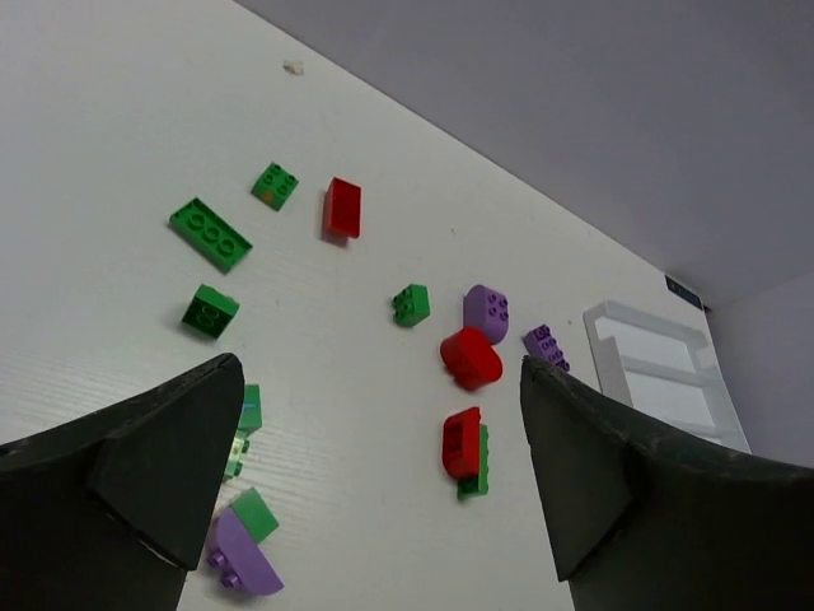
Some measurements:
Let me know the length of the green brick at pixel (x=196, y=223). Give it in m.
0.064 m
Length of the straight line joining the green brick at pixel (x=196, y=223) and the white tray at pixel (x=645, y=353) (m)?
0.642 m
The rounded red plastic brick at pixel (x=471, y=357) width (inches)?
1.9 in
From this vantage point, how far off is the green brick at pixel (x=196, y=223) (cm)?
42.0 cm
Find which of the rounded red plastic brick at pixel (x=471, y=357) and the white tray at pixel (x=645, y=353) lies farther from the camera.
the white tray
